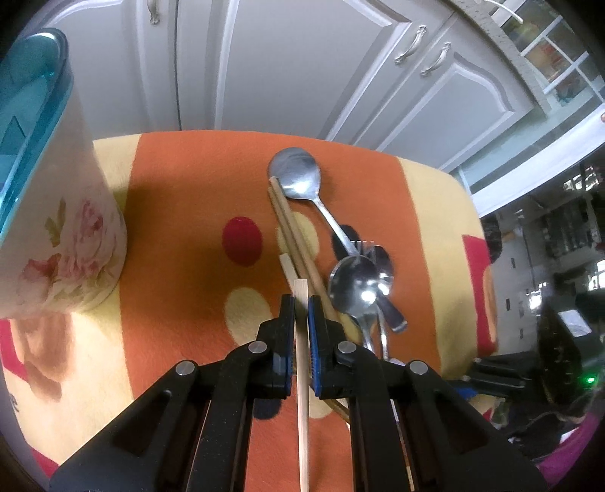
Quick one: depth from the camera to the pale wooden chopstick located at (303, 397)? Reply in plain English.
Roughly 4.5in.
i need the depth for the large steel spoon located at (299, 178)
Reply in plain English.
6.6in or so.
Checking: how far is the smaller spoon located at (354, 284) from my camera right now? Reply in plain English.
It's roughly 5.9in from the lens.
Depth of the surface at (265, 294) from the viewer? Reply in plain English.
That's 6.0in.
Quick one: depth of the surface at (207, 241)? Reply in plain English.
5.9in from the camera.
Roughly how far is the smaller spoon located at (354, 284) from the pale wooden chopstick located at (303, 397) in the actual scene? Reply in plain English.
My estimate is 3.1in.
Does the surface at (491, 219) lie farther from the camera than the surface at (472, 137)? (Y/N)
Y
